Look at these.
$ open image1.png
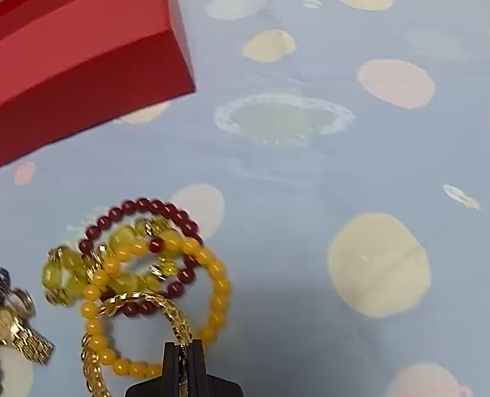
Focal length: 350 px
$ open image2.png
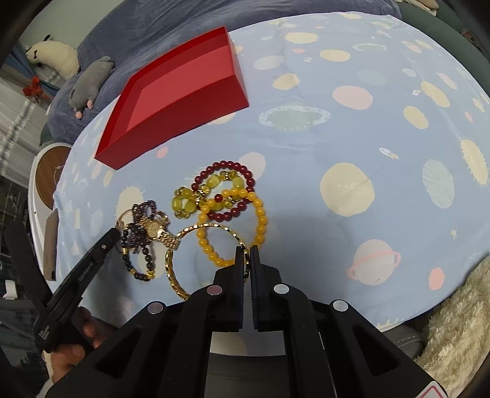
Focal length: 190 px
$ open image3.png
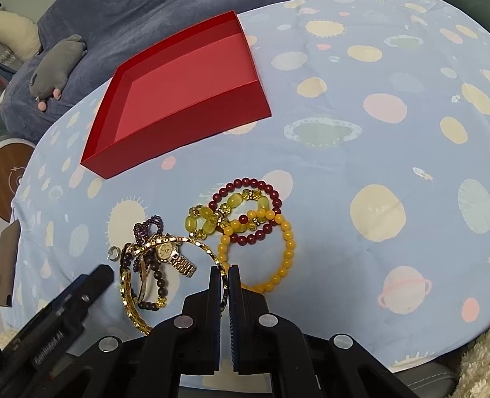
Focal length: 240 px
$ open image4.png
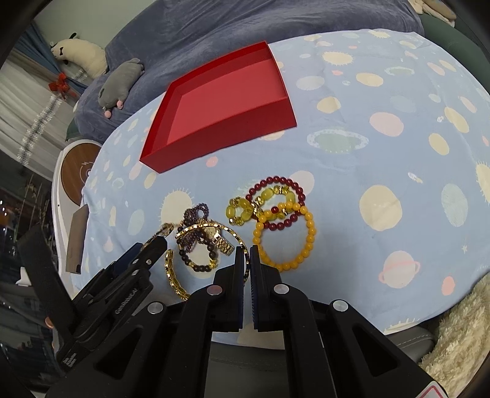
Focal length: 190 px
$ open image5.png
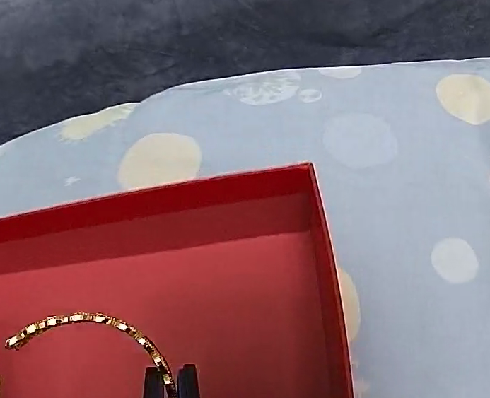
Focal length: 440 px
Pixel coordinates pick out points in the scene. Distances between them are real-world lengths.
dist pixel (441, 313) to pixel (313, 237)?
Approximately 0.07 meters.
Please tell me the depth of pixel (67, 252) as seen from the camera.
Approximately 0.20 meters.
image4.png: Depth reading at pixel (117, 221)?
Approximately 0.32 meters.
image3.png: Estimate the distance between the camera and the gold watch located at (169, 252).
Approximately 0.20 meters.
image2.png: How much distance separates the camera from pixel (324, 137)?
Approximately 0.16 meters.
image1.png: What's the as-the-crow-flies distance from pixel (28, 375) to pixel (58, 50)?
Approximately 0.27 meters.
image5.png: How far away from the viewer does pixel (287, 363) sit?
Approximately 0.17 meters.
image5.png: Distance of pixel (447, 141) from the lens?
Approximately 0.23 meters.
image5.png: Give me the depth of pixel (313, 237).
Approximately 0.19 meters.
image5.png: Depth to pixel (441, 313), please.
Approximately 0.18 meters.
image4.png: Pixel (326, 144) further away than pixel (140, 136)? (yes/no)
No.
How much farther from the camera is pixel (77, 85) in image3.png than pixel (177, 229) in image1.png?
0.64 meters.
